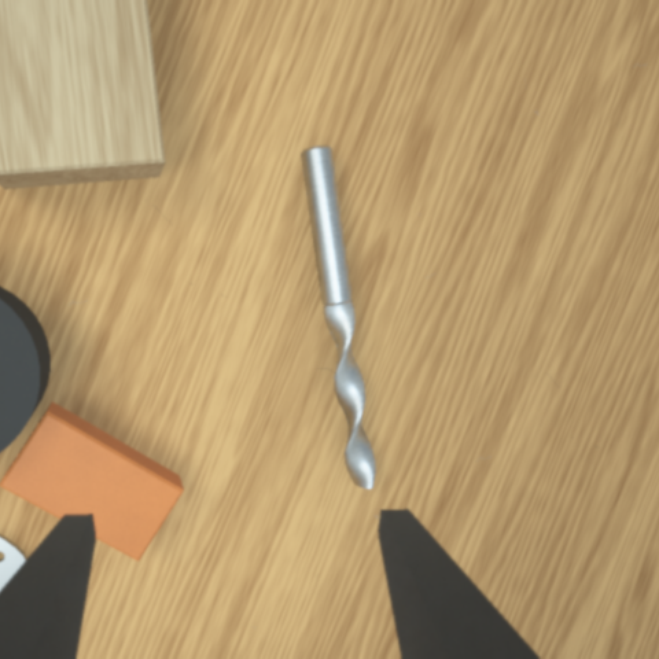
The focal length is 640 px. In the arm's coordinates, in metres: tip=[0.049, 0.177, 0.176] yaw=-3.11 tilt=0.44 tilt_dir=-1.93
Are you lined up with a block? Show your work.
Block: pixel (94, 481)
Going straight down, the gripper lands at: (170, 384)
Offset right in the image ~ -0.027 m
Offset up in the image ~ -0.027 m
Image right, in the arm's axes = (cos(yaw), sin(yaw)) = (cos(-3.11), sin(-3.11)) = (-1.000, -0.032)
Image up, in the arm's axes = (-sin(yaw), cos(yaw)) = (0.032, -1.000)
Move = offset right * image right + offset up * image up = -0.027 * (-1.000, -0.032) + (-0.027) * (0.032, -1.000) = (0.026, 0.028) m
Goal = tip + move = (0.049, 0.177) + (0.026, 0.028) = (0.075, 0.205) m
Distance to move = sqrt(0.026**2 + 0.028**2) = 0.038 m
Lined up (within 0.02 m)? 0.038 >= 0.02, so no
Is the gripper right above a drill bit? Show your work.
Drill bit: pixel (338, 304)
Going straight down, the gripper lands at: (170, 384)
Offset right in the image ~ 0.059 m
Offset up in the image ~ 0.027 m
Image right, in the arm's axes = (cos(yaw), sin(yaw)) = (cos(-3.11), sin(-3.11)) = (-1.000, -0.032)
Image up, in the arm's axes = (-sin(yaw), cos(yaw)) = (0.032, -1.000)
Move = offset right * image right + offset up * image up = 0.059 * (-1.000, -0.032) + 0.027 * (0.032, -1.000) = (-0.058, -0.029) m
Goal = tip + move = (0.049, 0.177) + (-0.058, -0.029) = (-0.009, 0.148) m
Distance to move = sqrt((-0.058)**2 + (-0.029)**2) = 0.065 m
Lined up (within 0.02 m)? 0.065 >= 0.02, so no
